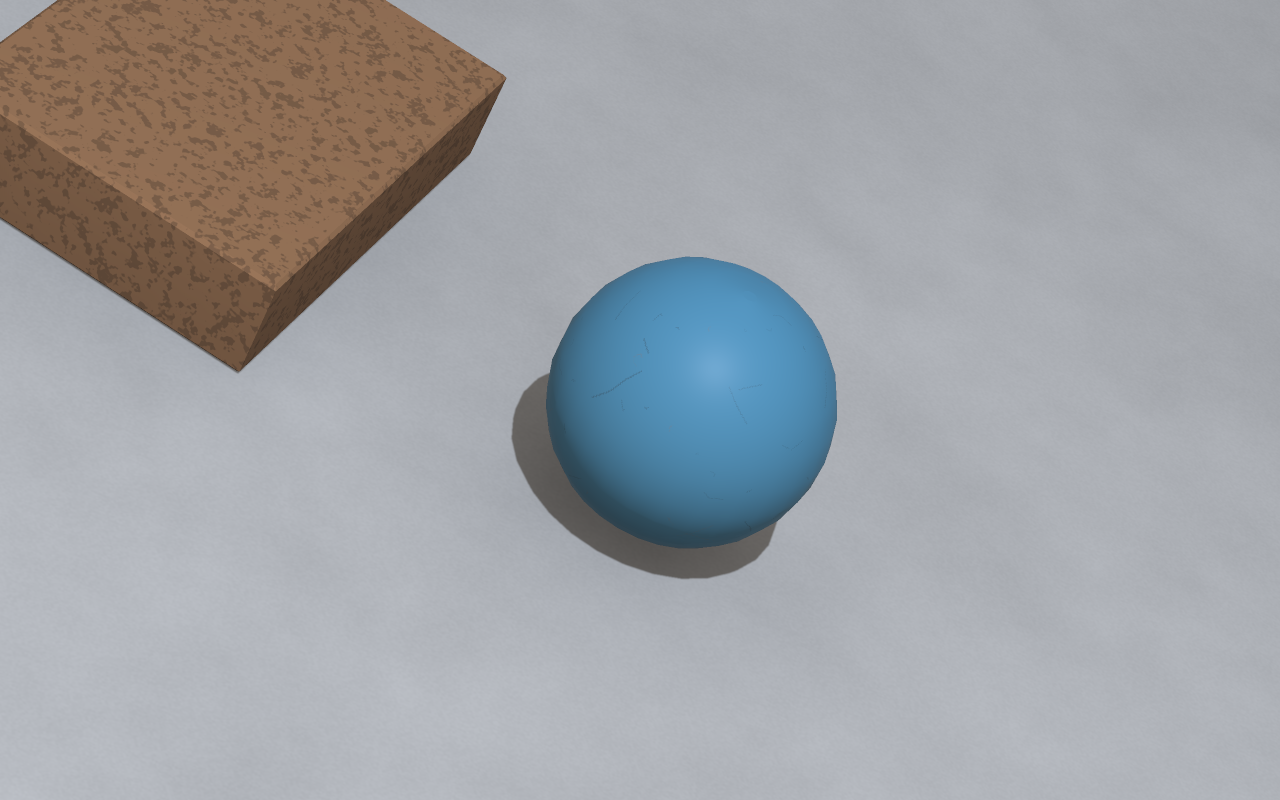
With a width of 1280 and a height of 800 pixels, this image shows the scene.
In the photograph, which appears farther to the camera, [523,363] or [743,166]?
[743,166]

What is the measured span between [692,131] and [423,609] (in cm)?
19.3

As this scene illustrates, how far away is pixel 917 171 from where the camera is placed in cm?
95.1

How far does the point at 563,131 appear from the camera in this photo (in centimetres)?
90.6

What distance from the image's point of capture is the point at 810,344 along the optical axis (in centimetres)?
78.9

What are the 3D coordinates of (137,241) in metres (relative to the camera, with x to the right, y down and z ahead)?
(-0.097, -0.031, 0.794)

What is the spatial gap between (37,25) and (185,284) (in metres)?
0.066

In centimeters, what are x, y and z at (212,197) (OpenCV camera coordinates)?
(-8.3, -3.9, 79.9)

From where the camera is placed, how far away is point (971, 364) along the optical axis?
2.959 feet

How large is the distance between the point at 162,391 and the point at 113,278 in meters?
0.028

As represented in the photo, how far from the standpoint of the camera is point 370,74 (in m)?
0.851

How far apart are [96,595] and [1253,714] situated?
25.1 centimetres

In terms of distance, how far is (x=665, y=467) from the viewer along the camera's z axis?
777mm

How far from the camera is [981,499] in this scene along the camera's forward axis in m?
0.866

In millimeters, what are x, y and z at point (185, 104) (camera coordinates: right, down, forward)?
(-90, -59, 818)

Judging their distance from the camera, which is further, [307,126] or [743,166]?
[743,166]

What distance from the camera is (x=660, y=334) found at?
0.777 m

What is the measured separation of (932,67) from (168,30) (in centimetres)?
22.7

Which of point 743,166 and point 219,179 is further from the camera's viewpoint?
point 743,166

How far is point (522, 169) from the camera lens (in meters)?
0.889

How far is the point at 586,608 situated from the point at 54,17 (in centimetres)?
16.1
